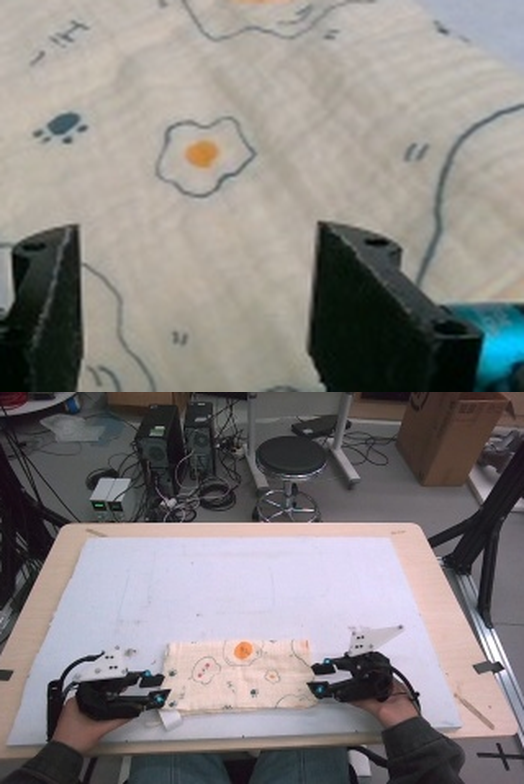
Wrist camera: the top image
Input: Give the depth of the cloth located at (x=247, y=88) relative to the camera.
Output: 7.5 inches
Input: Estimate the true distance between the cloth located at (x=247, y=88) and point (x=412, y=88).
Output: 1.8 inches
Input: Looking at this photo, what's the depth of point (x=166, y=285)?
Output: 6.1 inches
